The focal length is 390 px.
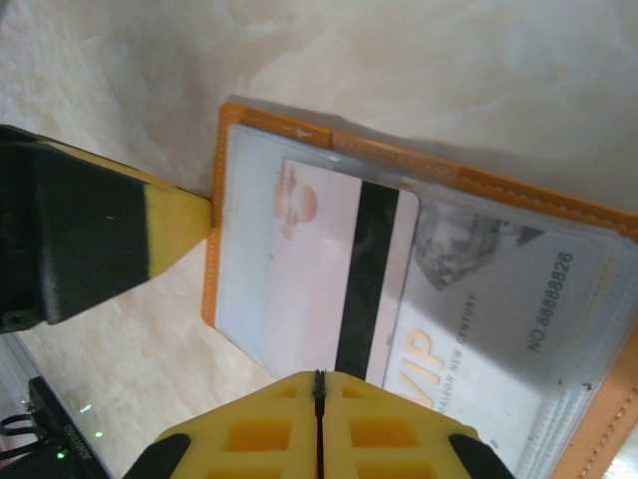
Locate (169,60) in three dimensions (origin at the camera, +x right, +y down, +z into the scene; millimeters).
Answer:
(-67, -83, 176)

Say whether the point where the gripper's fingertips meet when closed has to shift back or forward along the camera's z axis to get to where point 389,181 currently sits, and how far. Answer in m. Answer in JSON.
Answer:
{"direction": "forward", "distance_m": 0.018}

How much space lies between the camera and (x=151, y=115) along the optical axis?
0.633 feet

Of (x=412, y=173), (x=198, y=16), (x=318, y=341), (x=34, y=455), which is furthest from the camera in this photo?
(x=34, y=455)

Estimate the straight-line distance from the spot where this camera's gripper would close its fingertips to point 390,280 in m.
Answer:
0.037

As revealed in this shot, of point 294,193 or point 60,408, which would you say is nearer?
point 294,193

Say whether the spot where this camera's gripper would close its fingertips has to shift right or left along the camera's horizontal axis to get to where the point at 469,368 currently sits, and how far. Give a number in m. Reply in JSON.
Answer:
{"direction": "right", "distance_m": 0.039}

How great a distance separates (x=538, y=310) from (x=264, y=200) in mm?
94

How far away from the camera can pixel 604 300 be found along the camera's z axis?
85 mm

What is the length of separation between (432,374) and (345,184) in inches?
2.37

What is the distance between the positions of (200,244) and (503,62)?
0.479ft

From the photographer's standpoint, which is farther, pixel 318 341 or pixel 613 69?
pixel 318 341

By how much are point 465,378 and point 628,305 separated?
42mm

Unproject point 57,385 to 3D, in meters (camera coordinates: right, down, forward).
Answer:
(-0.259, 0.140, 0.384)

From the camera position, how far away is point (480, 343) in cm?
10.1

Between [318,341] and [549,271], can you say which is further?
[318,341]

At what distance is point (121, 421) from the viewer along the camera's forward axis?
0.300 metres

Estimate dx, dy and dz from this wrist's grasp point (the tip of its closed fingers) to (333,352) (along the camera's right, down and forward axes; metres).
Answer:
(0.004, 0.001, 0.039)

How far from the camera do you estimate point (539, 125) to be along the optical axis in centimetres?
9.5

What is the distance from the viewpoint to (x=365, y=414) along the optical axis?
0.230 feet

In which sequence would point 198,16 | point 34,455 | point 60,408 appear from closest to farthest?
point 198,16 < point 34,455 < point 60,408

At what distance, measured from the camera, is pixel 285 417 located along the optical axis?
0.228 feet

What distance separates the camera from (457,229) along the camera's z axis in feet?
0.324

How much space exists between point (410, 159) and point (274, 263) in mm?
62

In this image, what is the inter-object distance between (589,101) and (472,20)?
0.035m

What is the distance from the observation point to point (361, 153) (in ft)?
0.404

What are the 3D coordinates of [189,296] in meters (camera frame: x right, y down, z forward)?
(-0.068, 0.028, 0.205)
